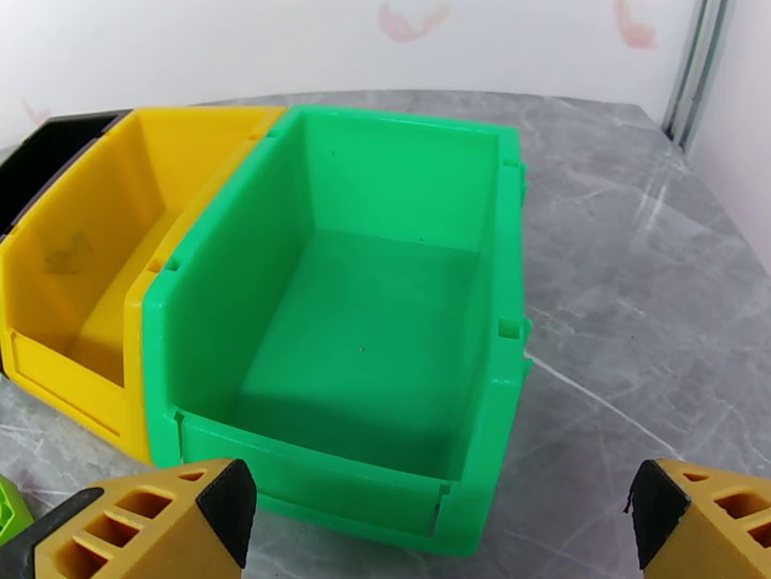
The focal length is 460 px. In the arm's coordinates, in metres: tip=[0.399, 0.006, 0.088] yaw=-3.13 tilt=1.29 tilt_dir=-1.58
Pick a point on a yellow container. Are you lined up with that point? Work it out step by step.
Yellow container: at (95, 261)
Spot straight below the gripper: (436, 534)
Offset right in the picture ≈ -0.200 m
Offset up in the picture ≈ 0.120 m
Picture right, in the arm's axes = (cos(yaw), sin(yaw)) = (cos(-3.13), sin(-3.13)) = (-1.000, -0.012)
Picture up, in the arm's axes = (-sin(yaw), cos(yaw)) = (0.012, -1.000)
Move = offset right × picture right + offset up × picture up = -0.200 × (-1.000, -0.012) + 0.120 × (0.012, -1.000) = (0.201, -0.118) m
Goal = tip + move = (0.399, 0.006) + (0.201, -0.118) = (0.600, -0.112) m
Length of the move = √(0.201² + (-0.118)²) = 0.233 m
Lined up (within 0.02 m)? 0.233 ≥ 0.02, so no
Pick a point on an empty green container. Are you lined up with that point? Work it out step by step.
Empty green container: at (364, 347)
Spot straight below the gripper: (436, 534)
Offset right in the picture ≈ -0.031 m
Offset up in the picture ≈ 0.094 m
Picture right, in the arm's axes = (cos(yaw), sin(yaw)) = (cos(-3.13), sin(-3.13)) = (-1.000, -0.012)
Picture up, in the arm's axes = (-sin(yaw), cos(yaw)) = (0.012, -1.000)
Move = offset right × picture right + offset up × picture up = -0.031 × (-1.000, -0.012) + 0.094 × (0.012, -1.000) = (0.032, -0.094) m
Goal = tip + move = (0.399, 0.006) + (0.032, -0.094) = (0.431, -0.088) m
Length of the move = √(0.032² + (-0.094)²) = 0.099 m
Lined up (within 0.02 m)? 0.099 ≥ 0.02, so no
